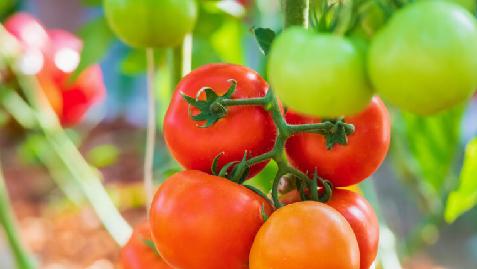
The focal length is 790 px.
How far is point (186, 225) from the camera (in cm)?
49.8
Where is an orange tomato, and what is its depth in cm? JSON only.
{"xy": [304, 259], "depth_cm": 47.1}
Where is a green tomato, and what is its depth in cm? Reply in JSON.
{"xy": [319, 73], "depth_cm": 39.6}
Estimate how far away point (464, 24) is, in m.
0.39
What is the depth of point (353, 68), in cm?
40.0
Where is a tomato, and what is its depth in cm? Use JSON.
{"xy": [206, 225], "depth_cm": 49.2}
